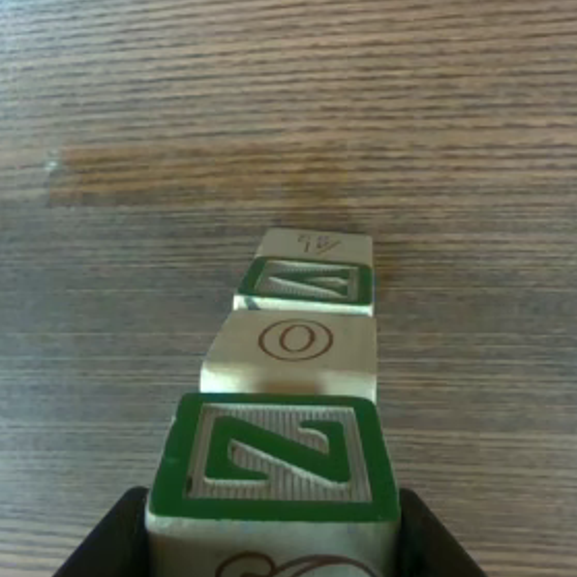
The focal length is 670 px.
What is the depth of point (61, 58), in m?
0.19
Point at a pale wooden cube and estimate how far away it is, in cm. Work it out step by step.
Position in the image: (274, 503)
Edges: (145, 521), (398, 521)
Size in the image = 398 - 145 = 253 px
True size ≈ 3.0 cm
Depth = focal length * true size / size in the image = 670 * 3.0 / 253 = 7.9 cm
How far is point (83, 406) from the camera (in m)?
0.23
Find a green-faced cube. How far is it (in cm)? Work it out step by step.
Position in the image: (288, 284)
Edges: (243, 282), (374, 288)
Size in the image = sqrt((374 - 243)^2 + (288 - 282)^2) = 131 px
True size ≈ 2.9 cm
Depth = focal length * true size / size in the image = 670 * 2.9 / 131 = 14.8 cm
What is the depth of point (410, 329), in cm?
20.5
